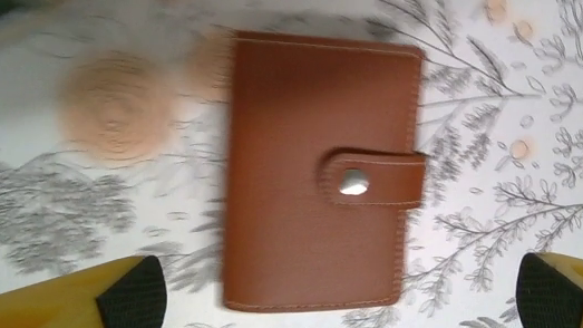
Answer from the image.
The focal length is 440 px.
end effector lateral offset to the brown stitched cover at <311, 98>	9 millimeters to the left
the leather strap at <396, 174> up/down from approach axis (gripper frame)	21 millimeters down
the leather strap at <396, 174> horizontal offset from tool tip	23 millimeters to the right
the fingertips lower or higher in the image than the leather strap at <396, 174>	lower
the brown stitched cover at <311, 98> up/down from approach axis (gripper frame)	9 millimeters up
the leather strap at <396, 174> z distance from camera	167 millimeters
